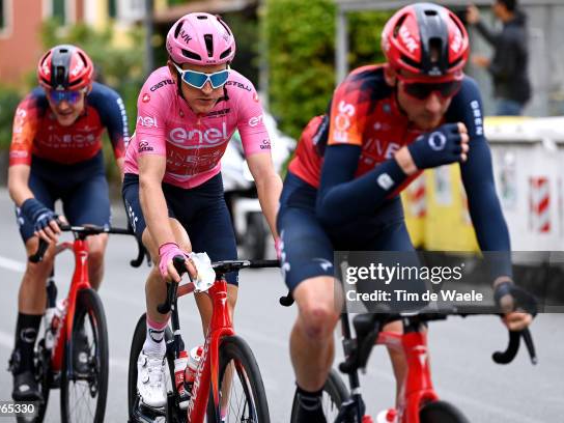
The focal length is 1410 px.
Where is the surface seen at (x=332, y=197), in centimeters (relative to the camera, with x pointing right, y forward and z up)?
(17, 465, 5)

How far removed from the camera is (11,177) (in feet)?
24.2

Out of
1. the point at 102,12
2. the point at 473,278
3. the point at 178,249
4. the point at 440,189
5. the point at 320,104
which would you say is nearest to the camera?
the point at 178,249

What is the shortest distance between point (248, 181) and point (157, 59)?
16.5 meters

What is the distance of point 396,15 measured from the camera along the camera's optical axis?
186 inches

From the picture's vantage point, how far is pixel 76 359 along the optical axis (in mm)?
7004

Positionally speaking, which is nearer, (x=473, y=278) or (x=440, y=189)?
(x=473, y=278)

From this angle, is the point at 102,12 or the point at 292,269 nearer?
the point at 292,269

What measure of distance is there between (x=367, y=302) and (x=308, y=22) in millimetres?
15610

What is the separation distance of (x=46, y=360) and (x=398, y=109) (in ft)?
10.7

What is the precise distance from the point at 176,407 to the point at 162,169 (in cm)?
109

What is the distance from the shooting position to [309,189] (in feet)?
17.3

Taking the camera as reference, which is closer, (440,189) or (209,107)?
(209,107)

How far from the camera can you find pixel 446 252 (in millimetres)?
13443

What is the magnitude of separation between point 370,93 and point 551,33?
42.4 ft

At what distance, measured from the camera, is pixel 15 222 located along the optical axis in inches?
767

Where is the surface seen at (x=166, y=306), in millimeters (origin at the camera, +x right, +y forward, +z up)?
(-465, 5682, -382)

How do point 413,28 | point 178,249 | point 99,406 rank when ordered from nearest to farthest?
point 413,28, point 178,249, point 99,406

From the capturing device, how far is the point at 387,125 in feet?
16.2

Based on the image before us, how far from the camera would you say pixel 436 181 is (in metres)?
13.6

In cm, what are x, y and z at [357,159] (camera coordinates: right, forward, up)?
(25, 475, 18)

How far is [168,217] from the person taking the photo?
5.94 metres

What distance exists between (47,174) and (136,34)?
24.4 meters
